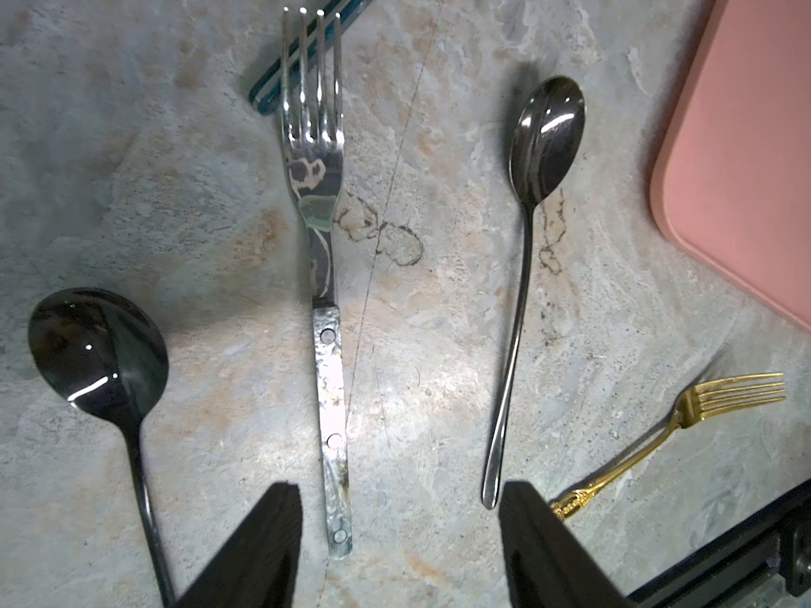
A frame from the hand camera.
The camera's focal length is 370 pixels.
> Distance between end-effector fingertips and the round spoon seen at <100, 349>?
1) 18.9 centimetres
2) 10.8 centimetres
2
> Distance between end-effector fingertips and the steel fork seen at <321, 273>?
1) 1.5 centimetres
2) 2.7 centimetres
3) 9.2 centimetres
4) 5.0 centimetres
3
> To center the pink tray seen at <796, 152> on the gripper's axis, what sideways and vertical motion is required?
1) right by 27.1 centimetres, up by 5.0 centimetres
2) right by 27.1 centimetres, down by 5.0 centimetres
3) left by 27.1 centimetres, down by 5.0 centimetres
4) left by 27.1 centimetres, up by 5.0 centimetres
1
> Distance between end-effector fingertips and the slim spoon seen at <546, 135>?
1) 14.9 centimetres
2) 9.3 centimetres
1
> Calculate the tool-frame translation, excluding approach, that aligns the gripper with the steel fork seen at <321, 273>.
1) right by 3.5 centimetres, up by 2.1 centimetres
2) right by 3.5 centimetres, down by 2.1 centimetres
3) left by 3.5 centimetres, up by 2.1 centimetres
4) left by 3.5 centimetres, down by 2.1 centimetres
3
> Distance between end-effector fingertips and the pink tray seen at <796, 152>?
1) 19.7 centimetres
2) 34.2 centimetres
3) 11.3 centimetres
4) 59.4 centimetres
2
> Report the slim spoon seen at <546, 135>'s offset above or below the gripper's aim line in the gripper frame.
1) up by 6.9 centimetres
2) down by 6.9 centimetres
1
